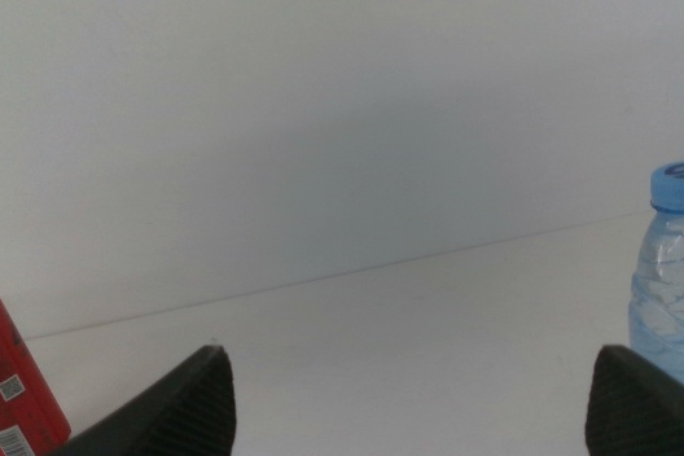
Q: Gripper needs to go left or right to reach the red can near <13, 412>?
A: left
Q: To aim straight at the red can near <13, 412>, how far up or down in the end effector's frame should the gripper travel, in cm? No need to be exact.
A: down by 21
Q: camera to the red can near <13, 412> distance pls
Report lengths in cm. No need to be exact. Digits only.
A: 45
